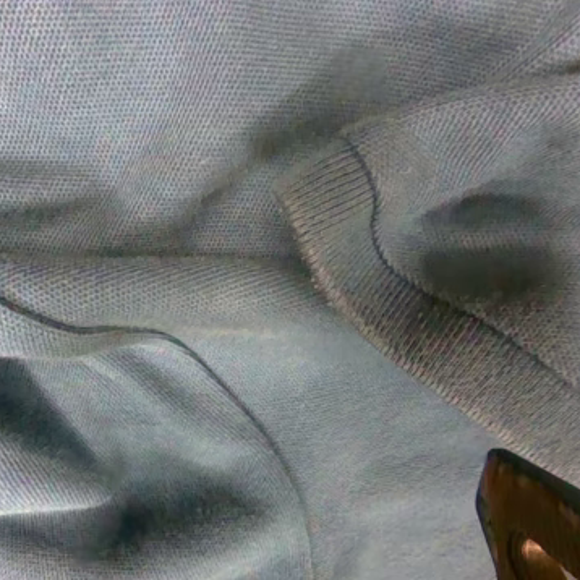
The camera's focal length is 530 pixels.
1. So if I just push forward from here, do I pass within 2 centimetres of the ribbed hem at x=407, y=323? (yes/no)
no
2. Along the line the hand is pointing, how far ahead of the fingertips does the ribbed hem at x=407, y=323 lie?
approx. 3.3 centimetres
